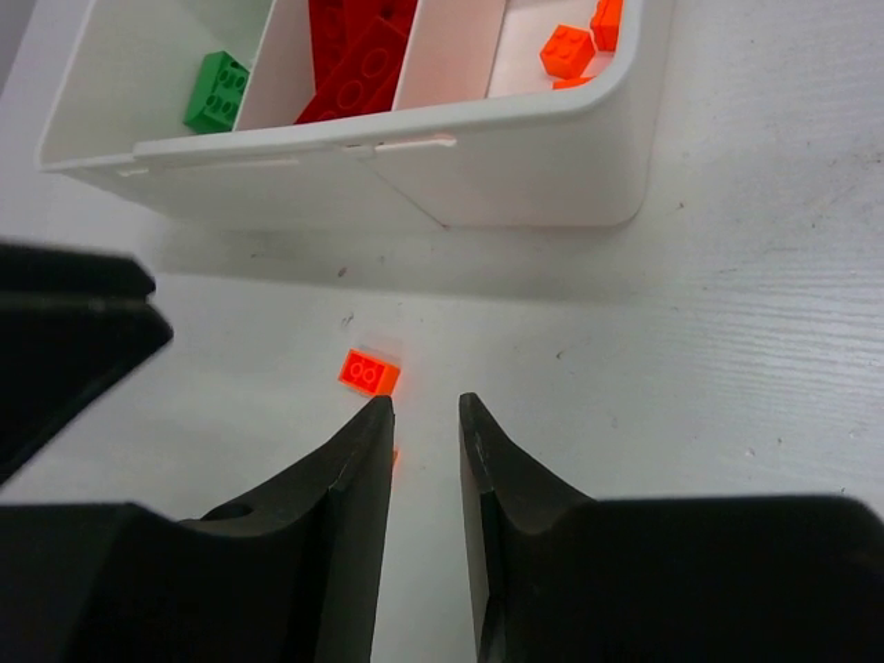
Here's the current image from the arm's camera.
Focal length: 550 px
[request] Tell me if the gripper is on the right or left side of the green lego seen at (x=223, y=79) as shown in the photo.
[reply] right
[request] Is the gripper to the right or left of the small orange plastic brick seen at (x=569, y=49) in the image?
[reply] left
